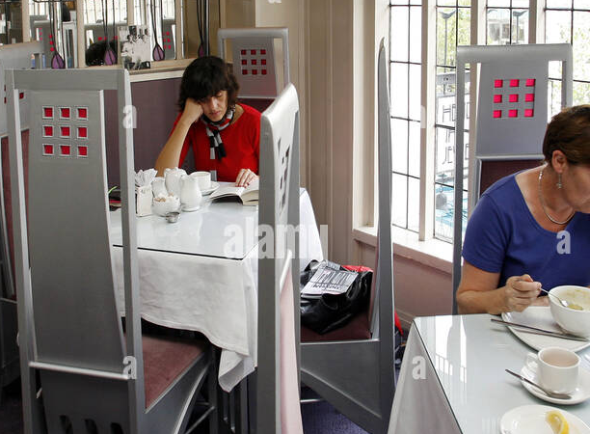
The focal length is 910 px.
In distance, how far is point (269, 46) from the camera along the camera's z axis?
14.9ft

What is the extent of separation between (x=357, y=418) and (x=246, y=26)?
2.52 meters

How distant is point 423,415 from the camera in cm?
207

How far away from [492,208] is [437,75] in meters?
1.96

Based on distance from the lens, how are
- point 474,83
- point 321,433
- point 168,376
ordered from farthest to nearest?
point 474,83
point 321,433
point 168,376

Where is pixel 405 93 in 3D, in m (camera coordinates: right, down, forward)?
(0.56, -0.62, 4.68)

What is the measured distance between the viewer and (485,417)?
1.77 m

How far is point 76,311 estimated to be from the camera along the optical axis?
260 centimetres

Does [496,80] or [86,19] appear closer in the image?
[496,80]

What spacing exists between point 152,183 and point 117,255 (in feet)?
2.28

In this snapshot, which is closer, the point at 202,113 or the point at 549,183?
the point at 549,183

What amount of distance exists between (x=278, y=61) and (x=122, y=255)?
215cm

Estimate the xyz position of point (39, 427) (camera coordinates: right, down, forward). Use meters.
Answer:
(-0.79, 0.65, 2.73)

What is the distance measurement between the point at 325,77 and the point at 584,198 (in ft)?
8.45

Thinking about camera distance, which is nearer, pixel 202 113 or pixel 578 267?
pixel 578 267

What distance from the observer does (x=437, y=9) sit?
14.3ft

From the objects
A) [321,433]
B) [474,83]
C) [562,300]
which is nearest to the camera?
[562,300]

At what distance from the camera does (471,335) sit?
7.19ft

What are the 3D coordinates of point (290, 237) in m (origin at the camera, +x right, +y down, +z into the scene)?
(-0.01, 0.04, 1.82)

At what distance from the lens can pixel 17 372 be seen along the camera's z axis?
3812mm

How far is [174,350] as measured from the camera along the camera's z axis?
2995 millimetres

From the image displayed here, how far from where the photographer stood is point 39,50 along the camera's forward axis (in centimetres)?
397

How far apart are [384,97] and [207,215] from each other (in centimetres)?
93
